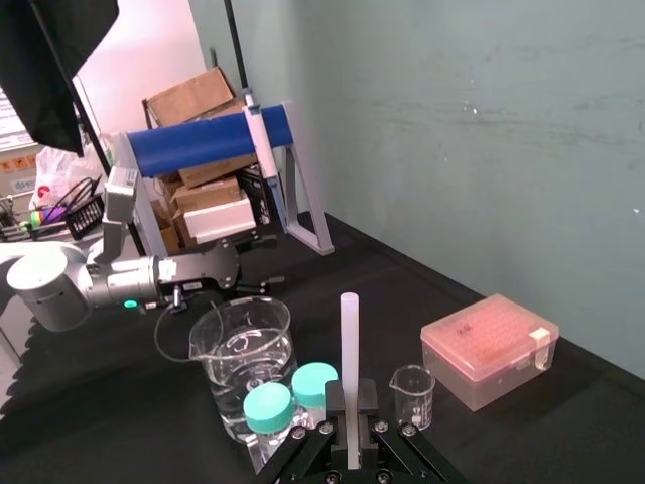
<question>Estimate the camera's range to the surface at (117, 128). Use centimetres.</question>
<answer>238 centimeters</answer>
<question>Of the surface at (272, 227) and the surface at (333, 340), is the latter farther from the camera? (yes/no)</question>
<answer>No</answer>
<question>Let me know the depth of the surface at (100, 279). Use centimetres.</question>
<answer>45 centimeters</answer>
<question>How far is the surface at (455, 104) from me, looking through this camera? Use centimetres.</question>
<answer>85 centimeters</answer>
